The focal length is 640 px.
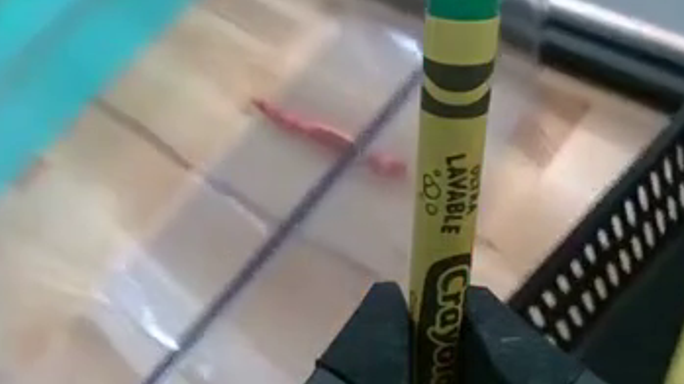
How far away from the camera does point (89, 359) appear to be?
309 millimetres

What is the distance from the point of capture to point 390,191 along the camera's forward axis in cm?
29.7

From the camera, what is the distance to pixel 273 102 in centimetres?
35.1

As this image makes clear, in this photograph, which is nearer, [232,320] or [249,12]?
[232,320]

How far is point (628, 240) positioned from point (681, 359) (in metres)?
0.045

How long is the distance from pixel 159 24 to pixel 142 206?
0.427 ft

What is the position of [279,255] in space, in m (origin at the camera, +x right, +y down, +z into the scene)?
(-0.029, 0.030, 0.301)

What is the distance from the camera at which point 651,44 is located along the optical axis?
26.6 cm

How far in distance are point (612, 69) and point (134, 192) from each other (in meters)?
0.249

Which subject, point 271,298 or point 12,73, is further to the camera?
point 12,73

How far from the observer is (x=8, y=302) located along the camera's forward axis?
34.5 cm

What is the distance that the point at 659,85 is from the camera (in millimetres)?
258

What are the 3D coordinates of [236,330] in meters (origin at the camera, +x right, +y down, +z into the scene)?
(-0.047, 0.062, 0.289)

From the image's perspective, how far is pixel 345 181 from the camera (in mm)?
308

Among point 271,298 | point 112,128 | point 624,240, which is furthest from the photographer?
point 112,128

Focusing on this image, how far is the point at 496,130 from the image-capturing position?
29.4 centimetres

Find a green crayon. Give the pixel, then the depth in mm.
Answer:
(443, 163), 78 mm

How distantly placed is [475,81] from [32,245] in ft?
1.131
